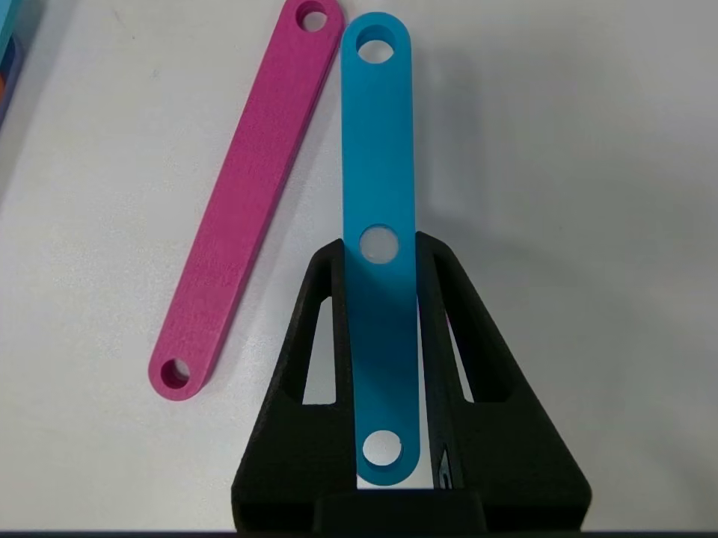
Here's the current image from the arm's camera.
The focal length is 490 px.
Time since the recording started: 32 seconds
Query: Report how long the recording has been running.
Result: 32 seconds
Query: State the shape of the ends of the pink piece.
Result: Rounded, like half circles
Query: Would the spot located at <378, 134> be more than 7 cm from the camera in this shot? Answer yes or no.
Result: Yes.
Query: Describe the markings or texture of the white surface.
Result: It is mostly plain and smooth, with soft grey shadows across it.
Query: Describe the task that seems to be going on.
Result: A black gripper is grasping a blue bar above a white surface.
